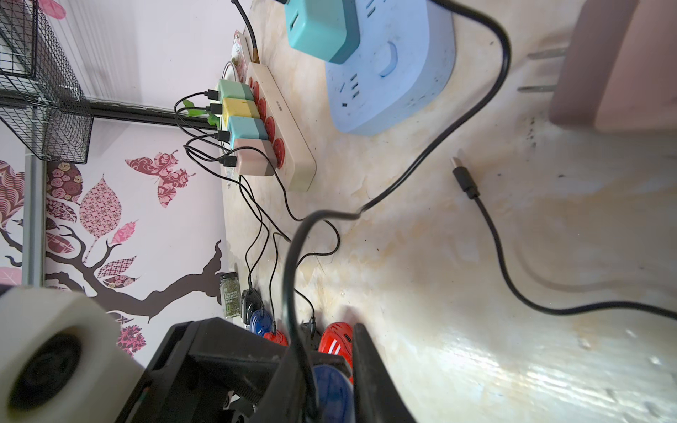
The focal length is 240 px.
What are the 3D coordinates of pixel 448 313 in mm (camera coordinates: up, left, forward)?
(-62, -72, 162)

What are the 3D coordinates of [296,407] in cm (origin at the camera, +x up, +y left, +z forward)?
(-5.1, 1.2, 6.8)

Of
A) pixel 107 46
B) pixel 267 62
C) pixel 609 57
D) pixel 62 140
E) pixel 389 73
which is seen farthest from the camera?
pixel 62 140

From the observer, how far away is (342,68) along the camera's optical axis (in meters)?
0.189

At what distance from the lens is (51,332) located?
64 mm

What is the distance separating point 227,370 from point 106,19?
2.422 feet

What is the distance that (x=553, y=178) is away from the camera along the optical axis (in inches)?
4.54

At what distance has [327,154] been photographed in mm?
268

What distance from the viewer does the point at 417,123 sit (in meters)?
0.172

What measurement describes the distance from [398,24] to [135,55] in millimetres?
752

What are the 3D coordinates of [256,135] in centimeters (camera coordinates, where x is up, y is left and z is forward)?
(9.2, 10.7, 30.5)

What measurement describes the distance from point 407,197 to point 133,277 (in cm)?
84.1

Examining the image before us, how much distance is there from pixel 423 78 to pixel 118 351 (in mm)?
202

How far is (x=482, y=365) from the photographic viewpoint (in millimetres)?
147

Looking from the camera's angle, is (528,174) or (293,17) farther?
(293,17)

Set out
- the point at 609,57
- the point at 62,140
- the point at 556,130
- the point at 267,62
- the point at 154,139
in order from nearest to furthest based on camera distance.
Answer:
the point at 609,57
the point at 556,130
the point at 267,62
the point at 62,140
the point at 154,139

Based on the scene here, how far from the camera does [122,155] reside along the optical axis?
28.20 inches

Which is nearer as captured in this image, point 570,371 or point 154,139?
point 570,371

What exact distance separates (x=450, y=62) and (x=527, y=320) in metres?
0.140

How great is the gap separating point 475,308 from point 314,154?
21.8 cm

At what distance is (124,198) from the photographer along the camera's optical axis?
0.702m

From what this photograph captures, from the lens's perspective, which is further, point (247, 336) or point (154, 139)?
point (154, 139)

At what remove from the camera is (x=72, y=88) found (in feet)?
1.893
